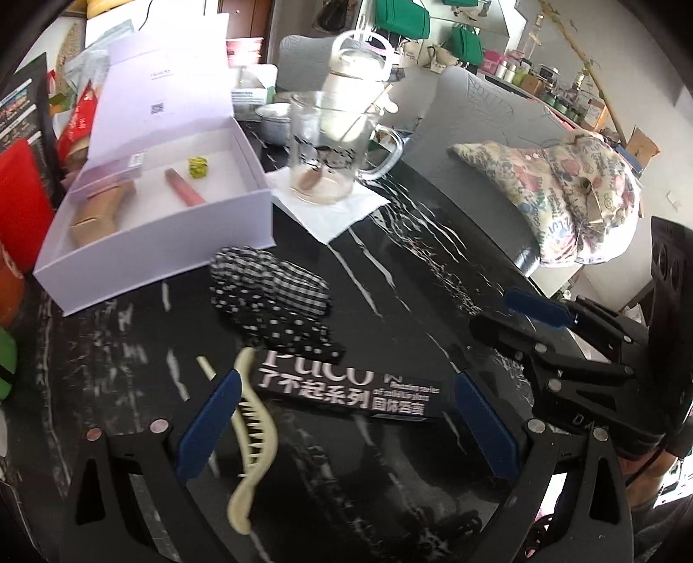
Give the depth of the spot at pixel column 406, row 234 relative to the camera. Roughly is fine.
27 centimetres
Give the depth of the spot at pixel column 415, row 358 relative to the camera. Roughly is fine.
19 centimetres
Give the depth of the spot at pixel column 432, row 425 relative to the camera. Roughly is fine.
16 centimetres
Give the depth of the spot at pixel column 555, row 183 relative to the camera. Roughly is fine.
29 centimetres
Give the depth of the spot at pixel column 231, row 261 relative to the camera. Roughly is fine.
18 centimetres
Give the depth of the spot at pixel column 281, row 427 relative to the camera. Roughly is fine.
14 centimetres
